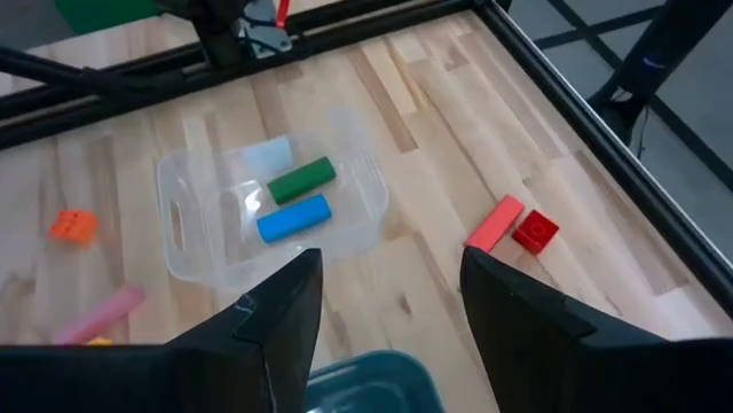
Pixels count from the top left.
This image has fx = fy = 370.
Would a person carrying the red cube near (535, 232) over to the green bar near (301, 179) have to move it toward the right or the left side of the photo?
left
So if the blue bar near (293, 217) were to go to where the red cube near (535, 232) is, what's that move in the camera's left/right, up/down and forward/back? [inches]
9.6 right, 0.6 down, 0.9 back
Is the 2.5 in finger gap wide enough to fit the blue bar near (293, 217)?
yep
